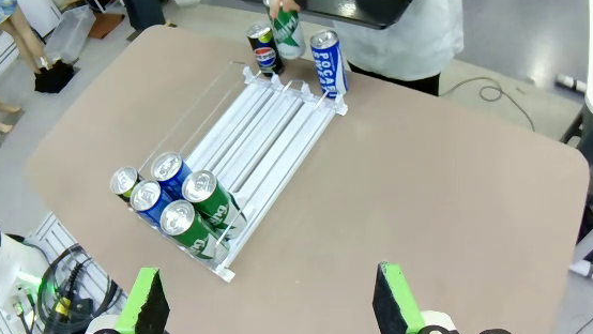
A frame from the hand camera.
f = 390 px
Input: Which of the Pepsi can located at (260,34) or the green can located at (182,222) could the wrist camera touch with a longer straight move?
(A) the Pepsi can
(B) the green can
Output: (A)
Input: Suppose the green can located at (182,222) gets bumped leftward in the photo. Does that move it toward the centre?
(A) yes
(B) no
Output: (B)
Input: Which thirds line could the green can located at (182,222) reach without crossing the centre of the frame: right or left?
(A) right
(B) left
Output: (B)
